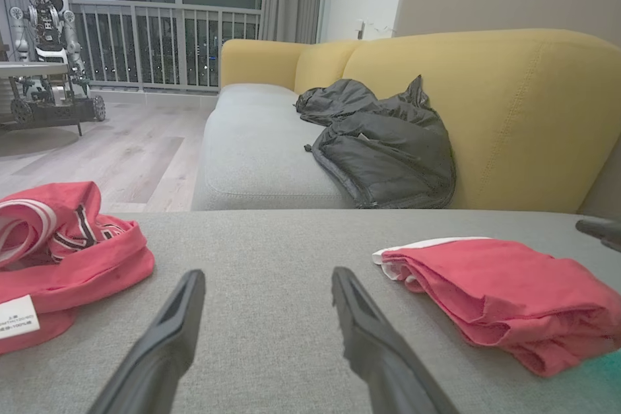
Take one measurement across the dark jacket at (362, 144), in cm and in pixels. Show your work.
Actual size ≈ 31.8 cm
Edges: (306, 147), (448, 141)
Apparent size = sqrt((448 - 306)^2 + (147 - 141)^2) = 142 px
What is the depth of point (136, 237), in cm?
31.1
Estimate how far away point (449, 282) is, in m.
0.26
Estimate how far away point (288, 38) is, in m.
3.26
